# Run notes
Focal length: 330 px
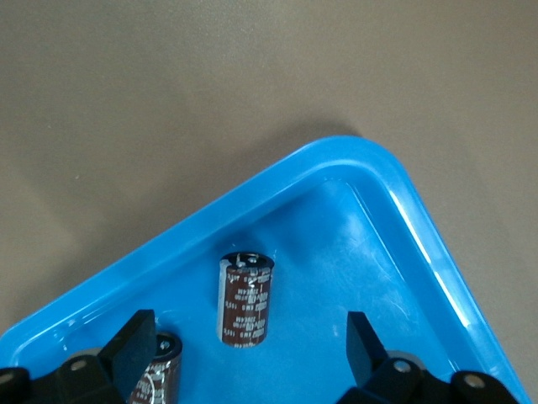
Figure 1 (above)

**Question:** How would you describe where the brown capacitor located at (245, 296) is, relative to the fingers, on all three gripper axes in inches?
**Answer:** 0.1 inches to the left, 0.6 inches up, 0.3 inches forward.

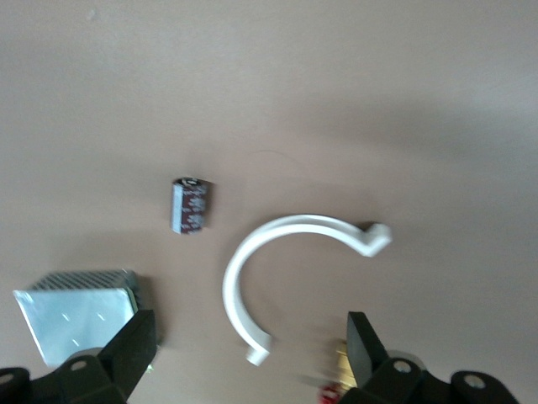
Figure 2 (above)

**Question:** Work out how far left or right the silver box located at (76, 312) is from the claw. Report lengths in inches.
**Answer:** 7.6 inches to the left.

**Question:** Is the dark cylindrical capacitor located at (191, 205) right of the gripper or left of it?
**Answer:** Left.

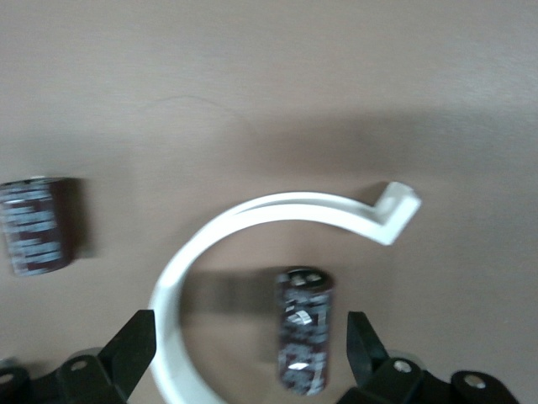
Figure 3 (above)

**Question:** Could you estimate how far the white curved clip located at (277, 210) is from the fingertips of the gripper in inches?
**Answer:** 2.5 inches.

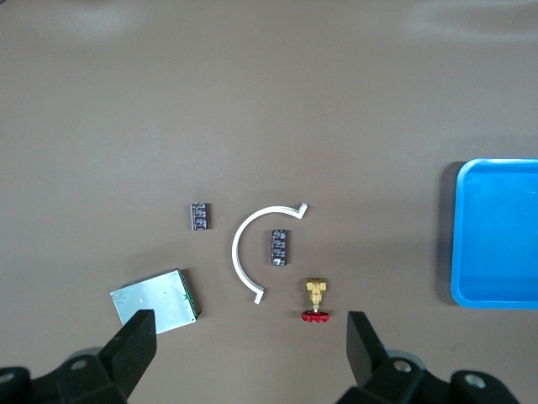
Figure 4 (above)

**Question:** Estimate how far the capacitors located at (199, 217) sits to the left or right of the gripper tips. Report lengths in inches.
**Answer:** 4.6 inches to the left.

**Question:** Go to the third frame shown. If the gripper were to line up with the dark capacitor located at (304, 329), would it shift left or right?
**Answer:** Right.

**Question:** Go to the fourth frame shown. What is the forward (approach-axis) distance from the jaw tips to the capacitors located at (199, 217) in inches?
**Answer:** 16.2 inches.

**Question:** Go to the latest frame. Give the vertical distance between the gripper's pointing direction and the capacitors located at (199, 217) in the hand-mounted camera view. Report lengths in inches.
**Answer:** 0.2 inches up.

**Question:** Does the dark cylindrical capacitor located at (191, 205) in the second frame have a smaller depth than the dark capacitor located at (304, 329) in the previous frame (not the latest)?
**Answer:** No.

